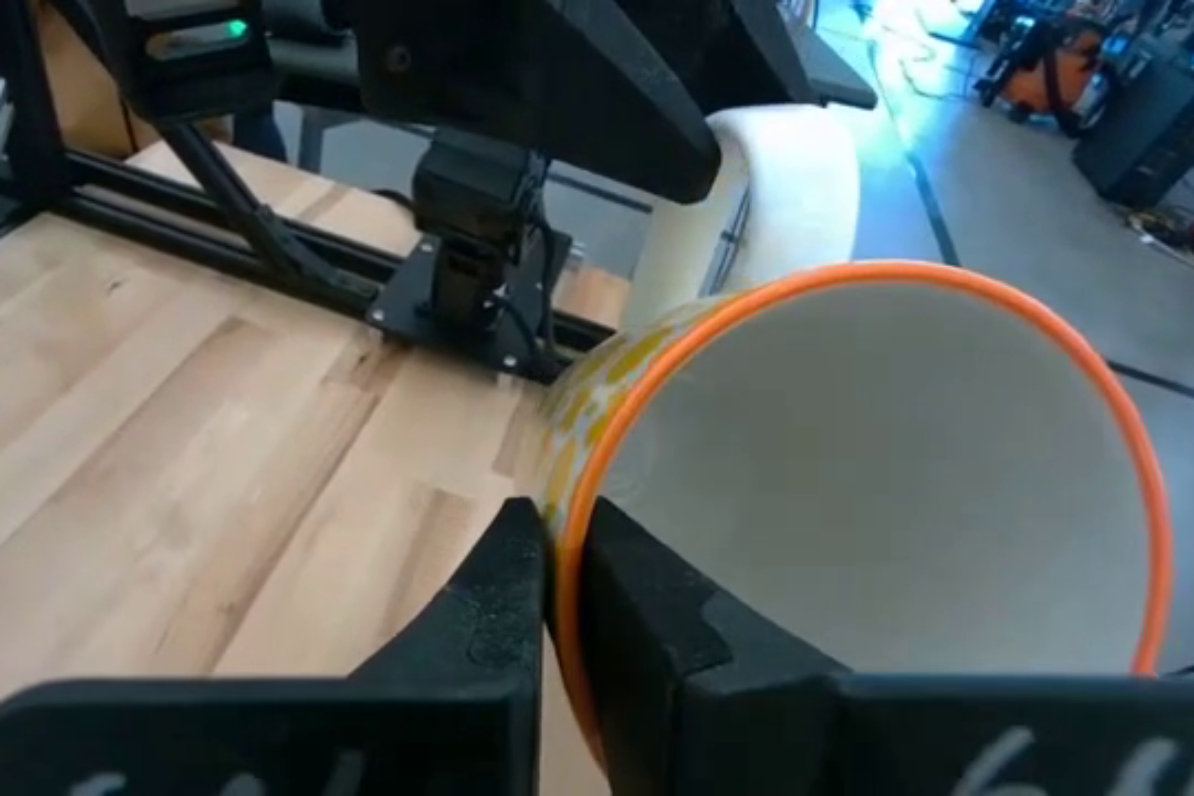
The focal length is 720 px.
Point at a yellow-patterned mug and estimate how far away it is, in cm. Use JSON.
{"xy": [863, 432], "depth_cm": 13.0}
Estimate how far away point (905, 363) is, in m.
0.118
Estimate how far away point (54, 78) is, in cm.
57.1
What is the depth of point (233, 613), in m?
0.387
